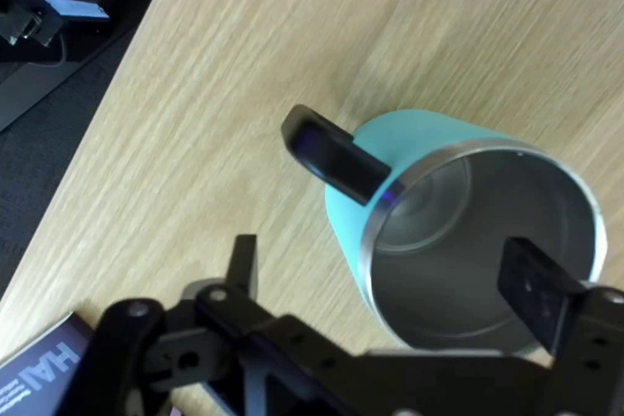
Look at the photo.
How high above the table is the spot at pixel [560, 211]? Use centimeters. 9.2 cm.
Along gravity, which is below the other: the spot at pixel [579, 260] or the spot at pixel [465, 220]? The spot at pixel [465, 220].
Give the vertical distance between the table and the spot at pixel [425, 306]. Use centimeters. 8.1 cm.
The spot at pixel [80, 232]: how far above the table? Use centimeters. 0.0 cm.
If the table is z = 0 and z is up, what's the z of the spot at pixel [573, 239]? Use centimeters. 10.0 cm.
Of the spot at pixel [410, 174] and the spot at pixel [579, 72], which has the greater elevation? The spot at pixel [410, 174].
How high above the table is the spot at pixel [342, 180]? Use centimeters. 9.6 cm.
